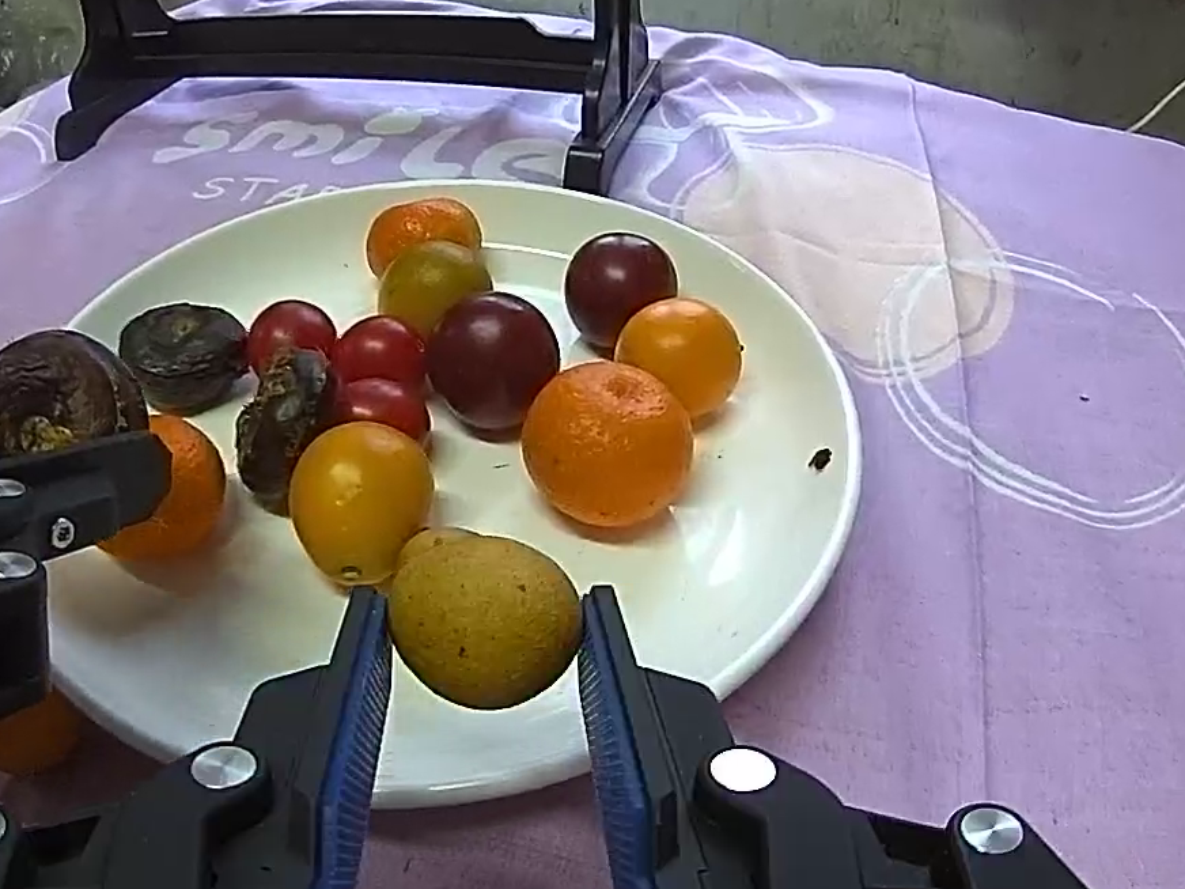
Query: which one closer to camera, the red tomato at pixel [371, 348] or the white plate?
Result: The white plate.
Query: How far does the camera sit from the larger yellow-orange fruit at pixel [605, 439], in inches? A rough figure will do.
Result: About 8 inches.
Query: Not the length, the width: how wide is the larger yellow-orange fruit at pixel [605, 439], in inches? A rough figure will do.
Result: About 2 inches.
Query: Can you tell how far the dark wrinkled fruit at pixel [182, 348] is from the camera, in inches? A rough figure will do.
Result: About 10 inches.
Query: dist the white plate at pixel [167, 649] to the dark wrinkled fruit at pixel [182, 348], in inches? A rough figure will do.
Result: About 4 inches.
